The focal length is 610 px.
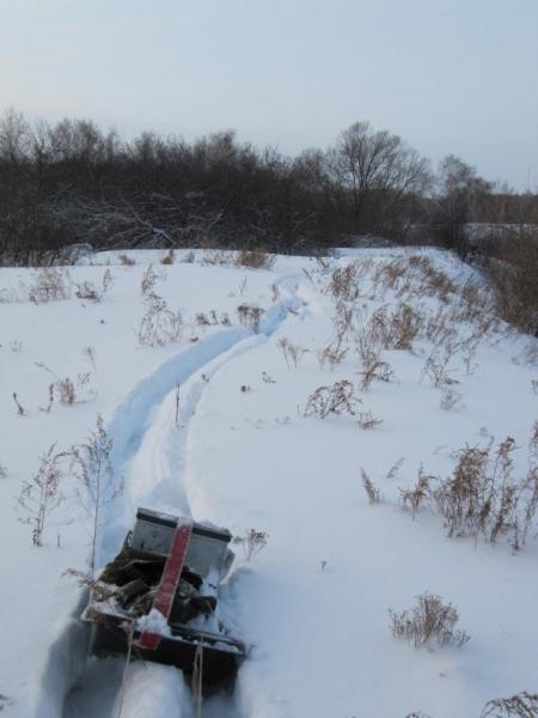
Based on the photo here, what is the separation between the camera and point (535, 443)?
430 cm

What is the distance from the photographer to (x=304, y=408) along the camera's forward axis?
5.13m

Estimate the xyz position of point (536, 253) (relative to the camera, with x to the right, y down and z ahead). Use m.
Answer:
(5.54, -2.20, 12.70)

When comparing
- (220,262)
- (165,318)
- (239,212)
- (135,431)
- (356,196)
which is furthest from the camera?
(356,196)

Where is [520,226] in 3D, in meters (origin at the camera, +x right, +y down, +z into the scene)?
(5.81, -3.05, 14.13)

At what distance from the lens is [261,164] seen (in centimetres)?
2789

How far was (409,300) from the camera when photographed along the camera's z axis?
10.0 m

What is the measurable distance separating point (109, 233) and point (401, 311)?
1616 centimetres

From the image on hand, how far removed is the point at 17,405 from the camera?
4617 millimetres

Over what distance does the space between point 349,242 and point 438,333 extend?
69.8ft

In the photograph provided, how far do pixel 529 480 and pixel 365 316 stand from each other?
4.97 metres

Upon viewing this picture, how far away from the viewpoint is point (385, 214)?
34.0 metres

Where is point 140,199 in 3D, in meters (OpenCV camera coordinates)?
(-4.89, -6.08, 23.31)

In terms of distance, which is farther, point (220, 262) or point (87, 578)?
point (220, 262)

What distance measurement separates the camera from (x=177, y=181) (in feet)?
78.3

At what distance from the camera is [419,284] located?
11570 mm

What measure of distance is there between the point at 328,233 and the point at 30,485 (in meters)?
24.7

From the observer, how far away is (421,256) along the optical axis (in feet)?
52.4

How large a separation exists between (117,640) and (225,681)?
1.49 feet

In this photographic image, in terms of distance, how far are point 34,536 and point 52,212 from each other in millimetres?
15299

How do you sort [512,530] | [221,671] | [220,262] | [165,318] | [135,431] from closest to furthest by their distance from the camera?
[221,671] < [512,530] < [135,431] < [165,318] < [220,262]

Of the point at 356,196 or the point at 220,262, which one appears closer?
the point at 220,262
